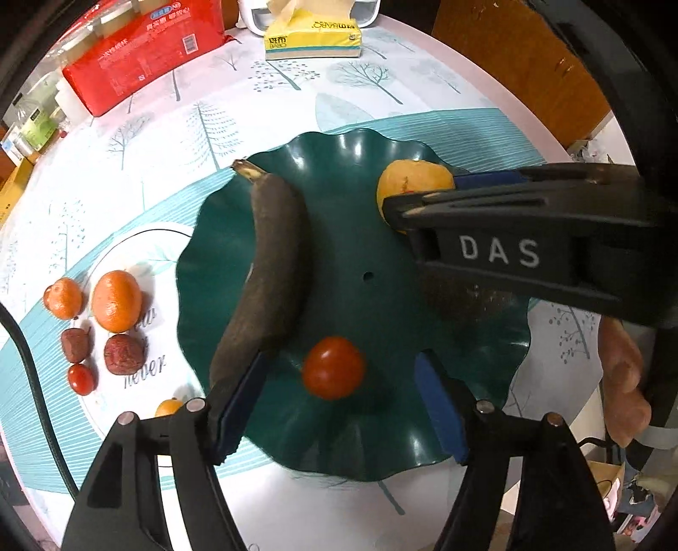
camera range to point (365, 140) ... 0.18 m
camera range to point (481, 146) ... 0.22 m
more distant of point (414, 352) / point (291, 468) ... point (414, 352)
